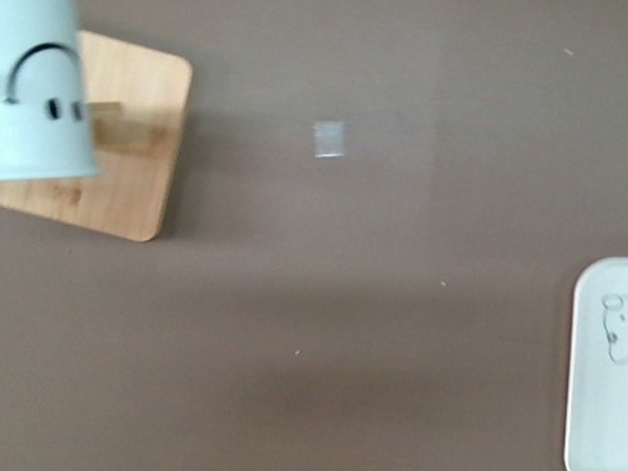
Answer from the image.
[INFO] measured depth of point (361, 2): 50.8 centimeters
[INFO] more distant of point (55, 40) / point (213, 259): point (213, 259)
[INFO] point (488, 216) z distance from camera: 51.4 centimeters
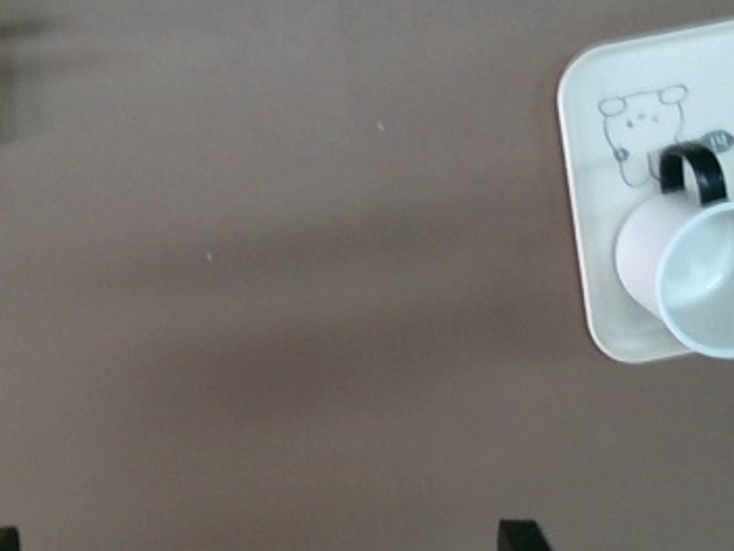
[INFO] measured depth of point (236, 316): 55.8 centimeters
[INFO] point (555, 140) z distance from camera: 54.4 centimeters
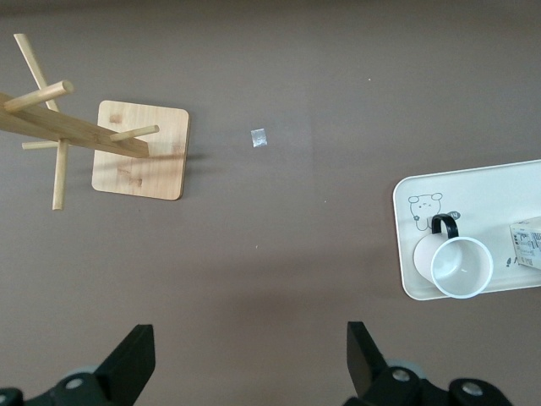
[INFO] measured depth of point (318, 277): 58.4 centimeters
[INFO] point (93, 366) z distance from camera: 60.6 centimeters
